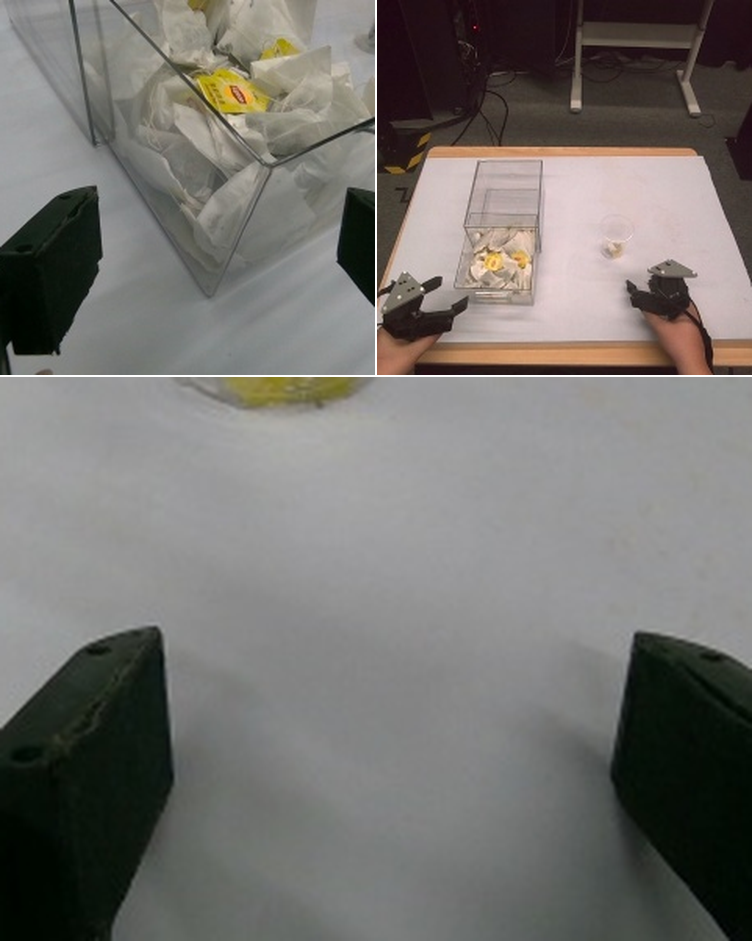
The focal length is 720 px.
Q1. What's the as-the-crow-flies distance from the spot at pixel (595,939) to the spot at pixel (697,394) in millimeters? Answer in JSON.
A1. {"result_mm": 111}

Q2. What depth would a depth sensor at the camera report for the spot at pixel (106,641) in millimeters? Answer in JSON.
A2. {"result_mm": 84}

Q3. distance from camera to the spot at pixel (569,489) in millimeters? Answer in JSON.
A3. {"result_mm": 134}

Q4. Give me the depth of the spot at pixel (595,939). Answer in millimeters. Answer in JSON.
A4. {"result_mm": 96}

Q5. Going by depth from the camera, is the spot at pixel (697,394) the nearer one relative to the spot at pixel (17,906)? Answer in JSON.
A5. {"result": false}

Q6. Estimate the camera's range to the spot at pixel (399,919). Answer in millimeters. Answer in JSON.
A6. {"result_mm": 95}

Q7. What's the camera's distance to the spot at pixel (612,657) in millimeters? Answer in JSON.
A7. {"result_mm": 117}

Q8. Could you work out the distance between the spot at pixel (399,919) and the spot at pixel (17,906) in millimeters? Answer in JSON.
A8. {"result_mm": 50}

